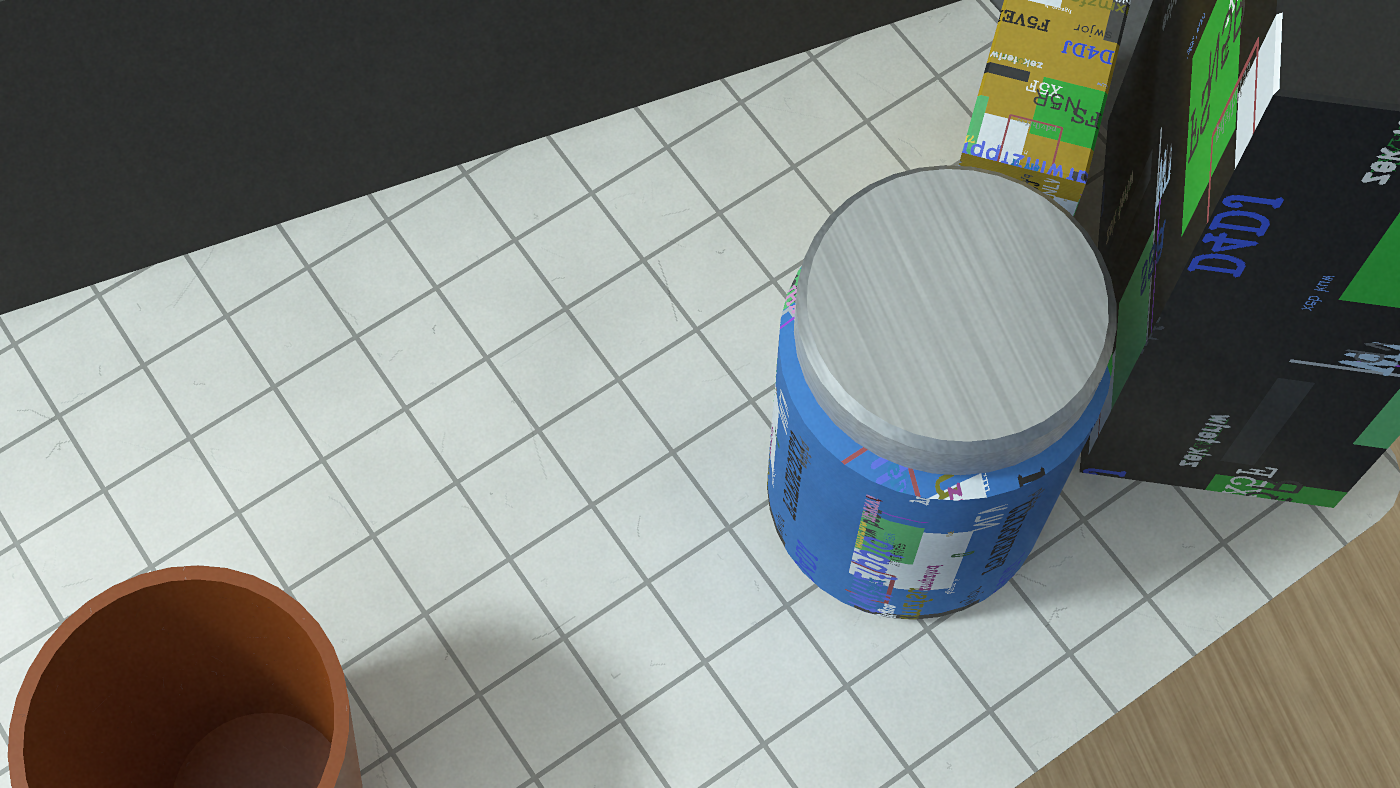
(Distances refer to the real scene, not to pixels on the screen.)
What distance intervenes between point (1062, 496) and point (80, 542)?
244 mm

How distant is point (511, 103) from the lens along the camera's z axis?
49.9 centimetres

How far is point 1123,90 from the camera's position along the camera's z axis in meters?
0.498

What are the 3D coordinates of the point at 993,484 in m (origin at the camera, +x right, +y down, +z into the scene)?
(0.058, 0.018, 0.382)

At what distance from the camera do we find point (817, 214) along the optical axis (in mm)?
510

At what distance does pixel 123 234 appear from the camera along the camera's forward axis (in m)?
0.487

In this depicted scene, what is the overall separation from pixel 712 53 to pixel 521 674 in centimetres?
17.2

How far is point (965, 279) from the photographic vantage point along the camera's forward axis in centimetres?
37.9

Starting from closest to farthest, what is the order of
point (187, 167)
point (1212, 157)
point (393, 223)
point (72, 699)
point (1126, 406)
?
point (1212, 157)
point (72, 699)
point (1126, 406)
point (187, 167)
point (393, 223)

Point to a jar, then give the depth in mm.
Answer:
[935, 387], 370 mm

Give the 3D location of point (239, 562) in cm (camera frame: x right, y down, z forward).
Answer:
(-11.3, 4.1, 47.3)

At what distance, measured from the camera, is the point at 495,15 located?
18.17 inches

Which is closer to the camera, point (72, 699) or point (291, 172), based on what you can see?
point (72, 699)

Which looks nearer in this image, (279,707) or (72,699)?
(72,699)

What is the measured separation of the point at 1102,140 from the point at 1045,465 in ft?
0.534

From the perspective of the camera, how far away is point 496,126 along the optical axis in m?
0.506

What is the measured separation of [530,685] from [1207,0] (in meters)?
0.219

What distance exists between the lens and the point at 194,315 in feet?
1.637
